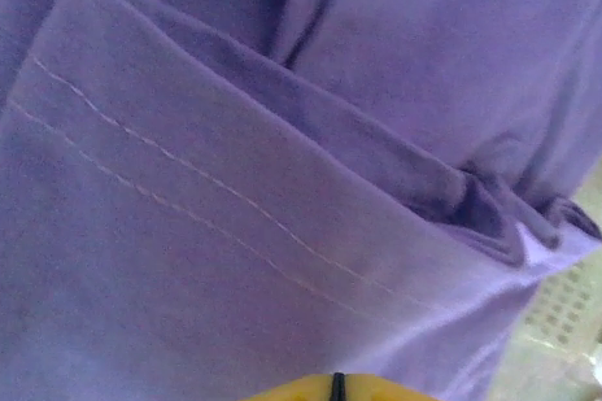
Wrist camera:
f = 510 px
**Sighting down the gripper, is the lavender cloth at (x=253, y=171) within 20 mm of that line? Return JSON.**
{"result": false}

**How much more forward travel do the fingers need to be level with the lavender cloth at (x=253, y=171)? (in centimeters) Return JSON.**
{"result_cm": 1.5}

